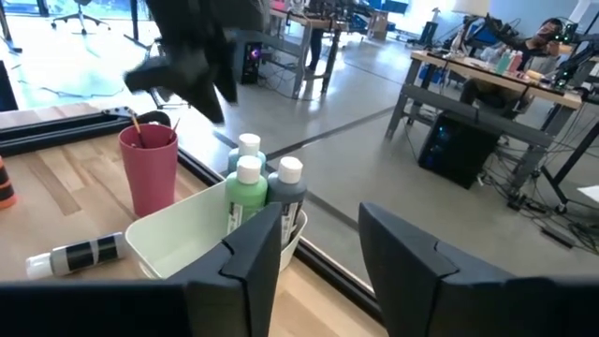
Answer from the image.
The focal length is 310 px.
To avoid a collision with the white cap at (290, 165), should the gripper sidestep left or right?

right

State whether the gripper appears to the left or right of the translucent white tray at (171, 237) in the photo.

right

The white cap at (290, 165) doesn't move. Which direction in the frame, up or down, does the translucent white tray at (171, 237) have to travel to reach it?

up

